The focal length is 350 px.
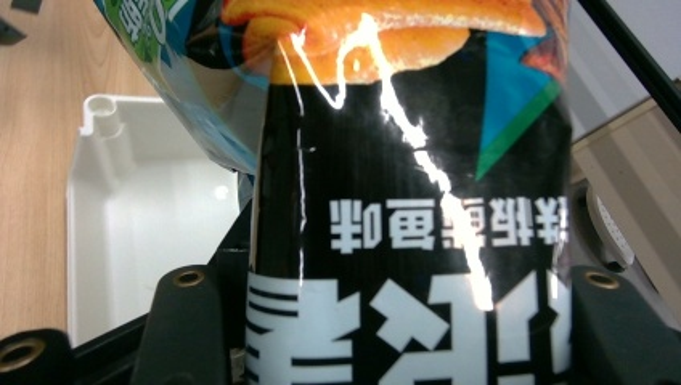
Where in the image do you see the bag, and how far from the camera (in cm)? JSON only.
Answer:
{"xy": [410, 199], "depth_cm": 5.9}

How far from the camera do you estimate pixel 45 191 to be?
0.274 meters

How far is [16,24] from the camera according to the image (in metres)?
0.328

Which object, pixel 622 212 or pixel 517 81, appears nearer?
pixel 517 81

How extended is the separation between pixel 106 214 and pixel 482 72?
30.9cm

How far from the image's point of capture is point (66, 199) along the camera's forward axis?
27.7 cm

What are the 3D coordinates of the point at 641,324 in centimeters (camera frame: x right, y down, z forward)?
(5.5, 2.4, 6.4)

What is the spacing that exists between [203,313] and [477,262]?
5.1 centimetres

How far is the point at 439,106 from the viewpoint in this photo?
0.061 meters

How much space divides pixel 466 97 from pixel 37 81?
394 mm

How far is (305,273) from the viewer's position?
0.058 metres

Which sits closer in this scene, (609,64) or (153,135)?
(153,135)

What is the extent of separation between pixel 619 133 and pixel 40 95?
1.435 metres

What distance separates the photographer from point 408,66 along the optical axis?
0.061 m

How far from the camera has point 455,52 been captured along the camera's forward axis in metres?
0.062

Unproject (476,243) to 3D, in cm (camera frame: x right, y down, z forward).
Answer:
(2.4, 0.9, 6.0)

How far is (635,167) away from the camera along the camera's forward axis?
1.107m

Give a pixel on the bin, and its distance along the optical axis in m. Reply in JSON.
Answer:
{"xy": [135, 233], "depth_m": 0.285}

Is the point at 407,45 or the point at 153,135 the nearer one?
the point at 407,45
